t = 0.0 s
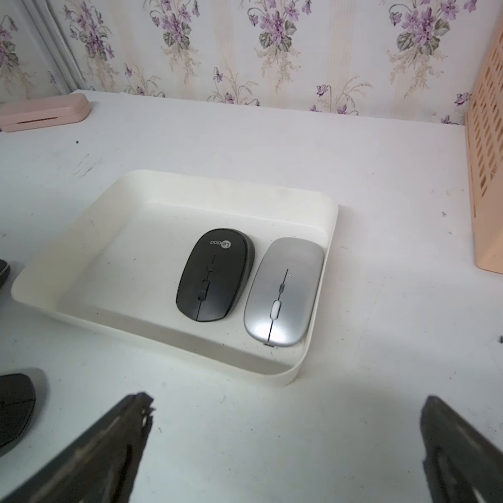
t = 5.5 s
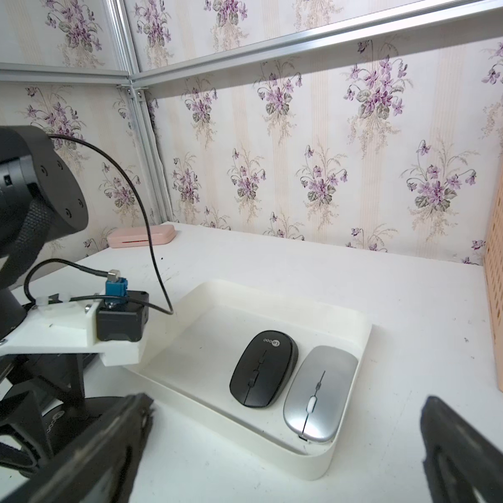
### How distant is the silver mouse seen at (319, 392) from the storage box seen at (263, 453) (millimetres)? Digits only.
77

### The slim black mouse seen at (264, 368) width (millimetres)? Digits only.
56

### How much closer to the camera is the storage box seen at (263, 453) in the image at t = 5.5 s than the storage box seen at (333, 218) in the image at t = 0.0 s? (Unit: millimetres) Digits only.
49

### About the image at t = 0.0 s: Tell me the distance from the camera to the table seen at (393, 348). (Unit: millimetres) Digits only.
228

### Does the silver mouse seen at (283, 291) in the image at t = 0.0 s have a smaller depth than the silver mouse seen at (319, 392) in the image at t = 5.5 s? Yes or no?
yes

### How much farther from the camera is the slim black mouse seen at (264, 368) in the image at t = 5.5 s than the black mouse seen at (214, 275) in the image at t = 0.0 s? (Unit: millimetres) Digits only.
54

